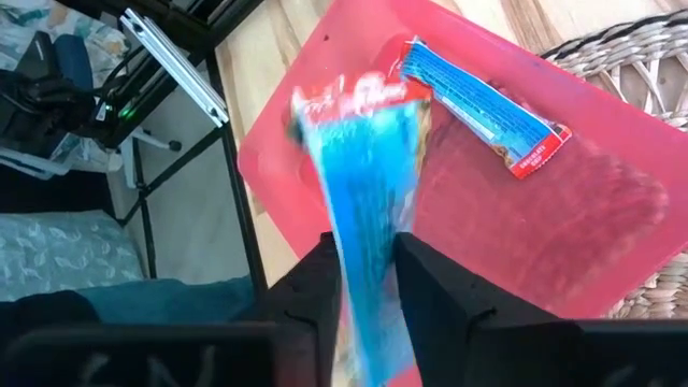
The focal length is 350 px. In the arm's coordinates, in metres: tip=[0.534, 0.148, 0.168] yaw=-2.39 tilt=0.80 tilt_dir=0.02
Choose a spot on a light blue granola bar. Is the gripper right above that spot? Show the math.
Light blue granola bar: pixel (366, 161)
Where the gripper would land: (375, 250)
Gap right in the image ≈ 0.011 m (as if seen from straight overhead; perspective puts the point's pixel left of the landing spot)
Gap up in the image ≈ 0.022 m
Image right, in the arm's axes = (cos(yaw), sin(yaw)) = (cos(-2.39), sin(-2.39)) = (-0.731, -0.683)
Image up, in the arm's axes = (-sin(yaw), cos(yaw)) = (0.683, -0.731)
Move = gap right × image right + gap up × image up = 0.011 × (-0.731, -0.683) + 0.022 × (0.683, -0.731) = (0.007, -0.024) m
Target = tip + move = (0.534, 0.148) + (0.007, -0.024) = (0.541, 0.124) m
Distance to move = √(0.007² + (-0.024)²) = 0.025 m
Lined up (within 0.02 m)? 0.025 ≥ 0.02, so no
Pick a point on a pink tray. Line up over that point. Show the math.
Pink tray: pixel (602, 204)
Where the gripper would land: (375, 250)
Gap right in the image ≈ 0.057 m
Gap up in the image ≈ 0.024 m
Image right, in the arm's axes = (cos(yaw), sin(yaw)) = (cos(-2.39), sin(-2.39)) = (-0.731, -0.683)
Image up, in the arm's axes = (-sin(yaw), cos(yaw)) = (0.683, -0.731)
Move = gap right × image right + gap up × image up = 0.057 × (-0.731, -0.683) + 0.024 × (0.683, -0.731) = (-0.025, -0.056) m
Target = tip + move = (0.534, 0.148) + (-0.025, -0.056) = (0.509, 0.092) m
Distance to move = √((-0.025)² + (-0.056)²) = 0.061 m
Already lined up (within 0.02 m)? 0.061 ≥ 0.02, so no
